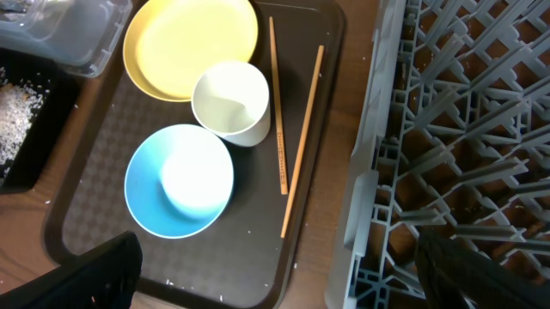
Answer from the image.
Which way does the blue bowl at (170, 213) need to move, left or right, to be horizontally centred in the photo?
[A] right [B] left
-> A
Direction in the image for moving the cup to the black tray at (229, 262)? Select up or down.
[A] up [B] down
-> B
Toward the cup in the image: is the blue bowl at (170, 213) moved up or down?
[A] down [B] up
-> B
